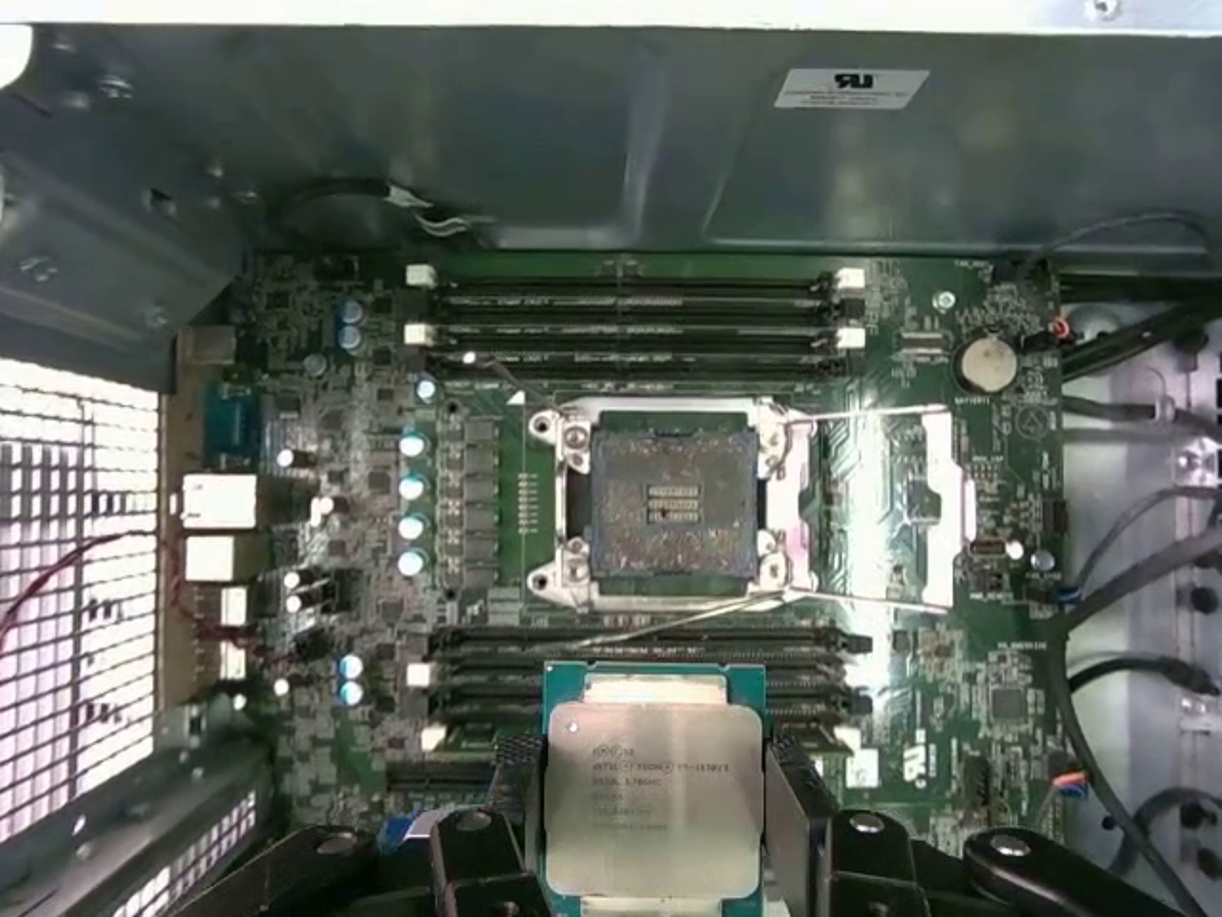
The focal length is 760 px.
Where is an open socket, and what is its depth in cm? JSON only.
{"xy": [669, 501], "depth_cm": 27.0}
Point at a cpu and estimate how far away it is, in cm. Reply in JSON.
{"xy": [650, 791], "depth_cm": 15.0}
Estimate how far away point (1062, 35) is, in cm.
12.7
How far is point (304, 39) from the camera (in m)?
0.130
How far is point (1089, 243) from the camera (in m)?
0.267
